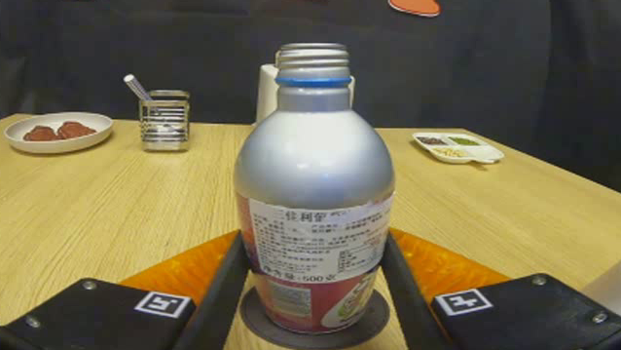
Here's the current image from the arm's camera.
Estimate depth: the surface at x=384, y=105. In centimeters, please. 87.4 centimeters.
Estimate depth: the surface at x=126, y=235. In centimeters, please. 26.6 centimeters.
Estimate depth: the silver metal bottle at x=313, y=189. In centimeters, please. 10.3 centimeters.
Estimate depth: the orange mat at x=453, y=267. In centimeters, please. 10.8 centimeters.
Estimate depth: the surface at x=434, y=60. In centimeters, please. 83.0 centimeters.
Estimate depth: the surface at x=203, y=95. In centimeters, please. 78.6 centimeters.
